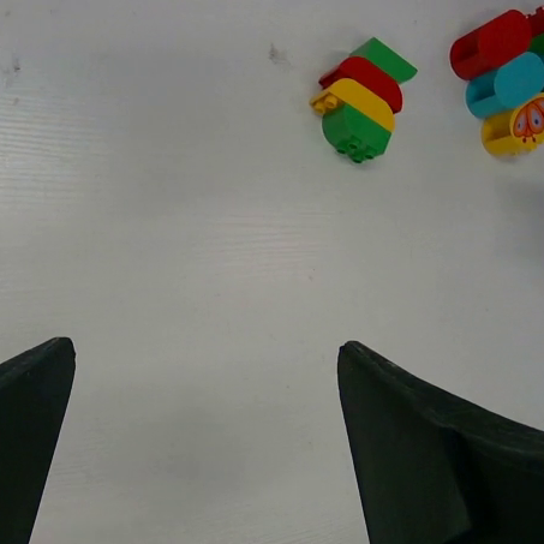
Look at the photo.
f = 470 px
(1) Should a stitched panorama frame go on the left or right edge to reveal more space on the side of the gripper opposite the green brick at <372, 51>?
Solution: Left
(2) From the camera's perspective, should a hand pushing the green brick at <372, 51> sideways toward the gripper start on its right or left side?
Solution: Right
